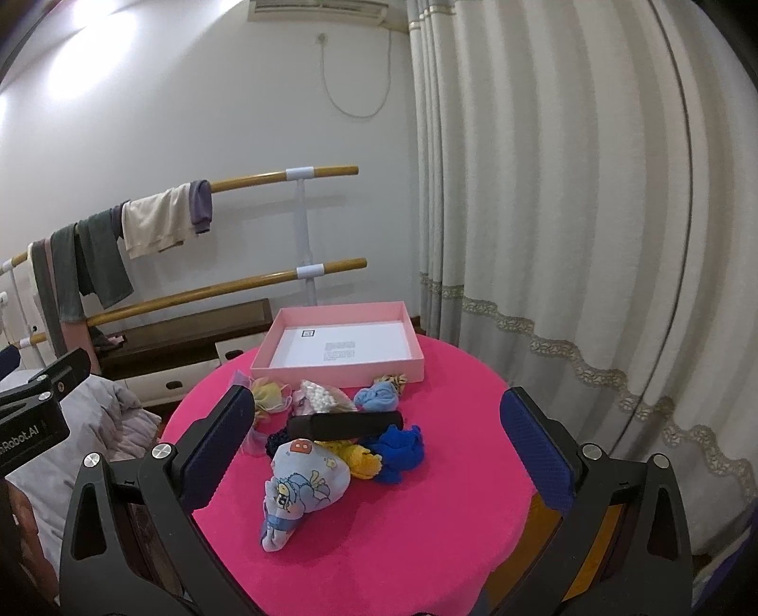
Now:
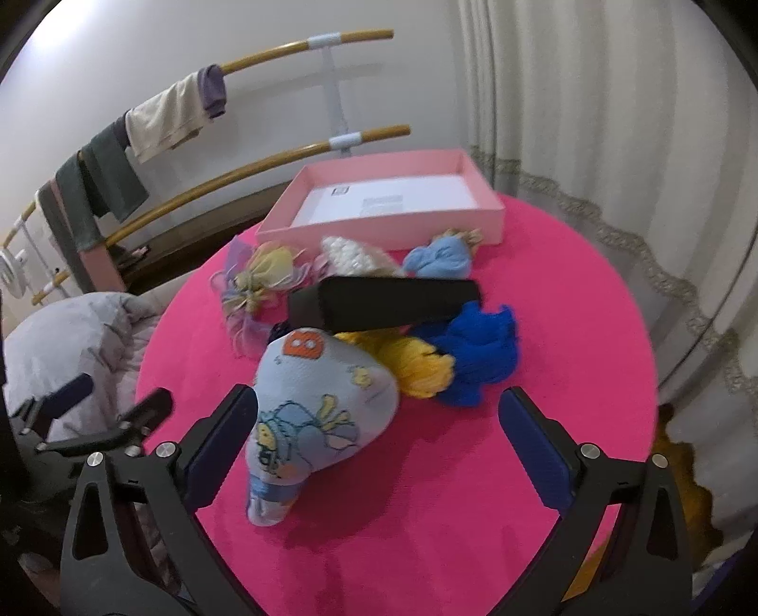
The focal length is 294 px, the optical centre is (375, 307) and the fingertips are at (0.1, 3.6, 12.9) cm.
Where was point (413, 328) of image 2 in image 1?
[358, 440]
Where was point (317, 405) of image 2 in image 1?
[309, 475]
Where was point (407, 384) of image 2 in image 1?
[355, 470]
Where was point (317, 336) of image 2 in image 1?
[308, 442]
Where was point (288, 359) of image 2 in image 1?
[293, 453]
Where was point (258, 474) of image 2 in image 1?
[275, 512]
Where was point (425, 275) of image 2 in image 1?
[367, 407]
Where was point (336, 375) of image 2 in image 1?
[318, 461]
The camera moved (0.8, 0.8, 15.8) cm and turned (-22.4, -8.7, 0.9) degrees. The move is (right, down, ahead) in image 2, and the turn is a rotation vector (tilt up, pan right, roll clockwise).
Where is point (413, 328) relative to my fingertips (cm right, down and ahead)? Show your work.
Same point in image 1: (358, 440)
Lens distortion: too large to triangulate
Depth by eye ≈ 19.9 cm
Right of the camera = (x - centre x) * depth / focal length = (413 - 375) * 19.9 / 294 = 2.6 cm
Down from the camera = (y - centre y) * depth / focal length = (328 - 307) * 19.9 / 294 = 1.4 cm
Offset = (right, down, depth) - fingertips = (2.6, 1.4, 19.9) - (0.1, 3.6, 12.9) = (2.5, -2.2, 7.0) cm
Is that point where the fingertips would close? no
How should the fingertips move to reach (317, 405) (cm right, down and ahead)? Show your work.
Same point in image 1: (309, 475)
Lens distortion: too large to triangulate
Depth by eye ≈ 13.7 cm
Right of the camera ≈ -2.9 cm
Down from the camera ≈ 4.8 cm
Offset = (right, down, depth) - fingertips = (-2.9, 4.8, 13.7) - (0.1, 3.6, 12.9) = (-3.0, 1.2, 0.8) cm
Is that point where the fingertips would close? maybe
